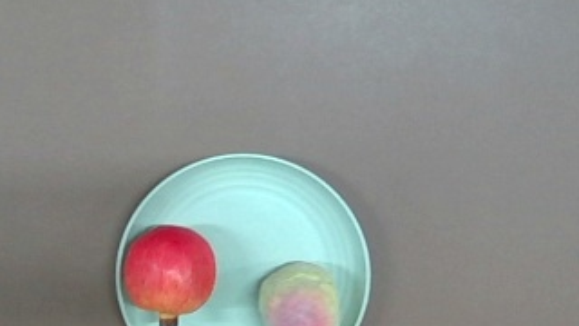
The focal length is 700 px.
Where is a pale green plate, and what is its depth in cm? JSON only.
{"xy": [265, 212], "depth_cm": 62.8}
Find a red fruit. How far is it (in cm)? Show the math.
Position in the image: (169, 267)
Opposite edges: (136, 304), (203, 237)
Apparent size = √((203 - 136)² + (304 - 237)²) = 95 px
Physical size ≈ 7.8 cm
Depth = focal length · physical size / apparent size = 700 · 7.8 / 95 = 57.5 cm
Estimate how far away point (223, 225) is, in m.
0.629
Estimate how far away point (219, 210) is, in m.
0.626
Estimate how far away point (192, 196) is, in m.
0.619
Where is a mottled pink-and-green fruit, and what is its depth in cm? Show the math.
Position in the image: (297, 294)
Opposite edges: (259, 307), (339, 307)
Apparent size = 339 - 259 = 80 px
Physical size ≈ 6.7 cm
Depth = focal length · physical size / apparent size = 700 · 6.7 / 80 = 58.6 cm
